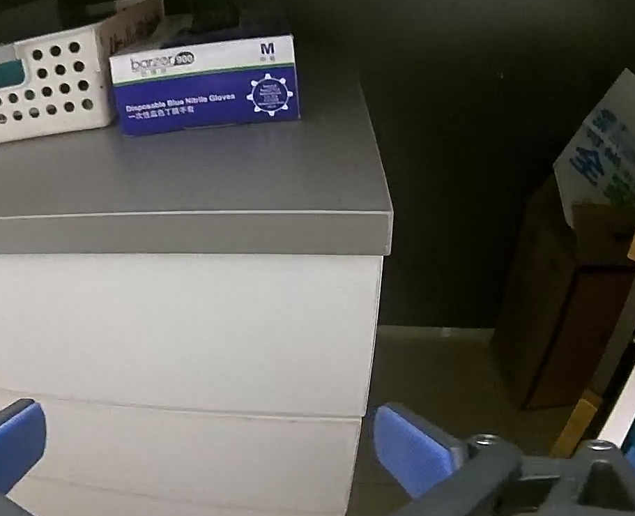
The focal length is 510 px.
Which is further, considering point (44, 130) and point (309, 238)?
point (44, 130)

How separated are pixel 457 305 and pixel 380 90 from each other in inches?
17.79

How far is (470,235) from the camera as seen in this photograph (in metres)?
0.924

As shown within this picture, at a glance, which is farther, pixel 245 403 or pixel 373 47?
pixel 373 47

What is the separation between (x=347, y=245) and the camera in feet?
0.856

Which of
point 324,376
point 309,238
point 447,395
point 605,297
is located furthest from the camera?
point 447,395

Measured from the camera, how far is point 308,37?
2.461 feet

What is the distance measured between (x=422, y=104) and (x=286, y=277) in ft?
2.001

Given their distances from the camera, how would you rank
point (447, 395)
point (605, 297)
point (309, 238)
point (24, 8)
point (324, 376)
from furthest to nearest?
point (447, 395) → point (605, 297) → point (24, 8) → point (324, 376) → point (309, 238)

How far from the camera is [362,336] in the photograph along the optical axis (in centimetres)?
30.6

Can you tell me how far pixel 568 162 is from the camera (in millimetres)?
765

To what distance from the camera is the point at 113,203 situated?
0.862 feet

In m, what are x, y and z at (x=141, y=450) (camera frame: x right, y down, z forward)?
(-0.138, 0.155, 0.381)

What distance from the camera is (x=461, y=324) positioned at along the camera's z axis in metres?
1.039

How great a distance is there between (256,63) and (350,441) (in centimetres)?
27.2

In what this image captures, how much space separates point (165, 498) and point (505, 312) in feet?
2.454

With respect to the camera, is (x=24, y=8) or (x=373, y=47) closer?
(x=24, y=8)

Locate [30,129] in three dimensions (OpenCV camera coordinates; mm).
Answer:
(-223, -106, 359)

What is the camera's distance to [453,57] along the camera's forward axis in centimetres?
75.4

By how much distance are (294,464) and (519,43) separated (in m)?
0.695

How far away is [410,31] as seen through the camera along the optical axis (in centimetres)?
73.8

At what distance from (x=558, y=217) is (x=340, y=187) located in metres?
0.625

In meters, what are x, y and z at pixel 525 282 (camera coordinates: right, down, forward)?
(0.374, 0.039, 0.877)
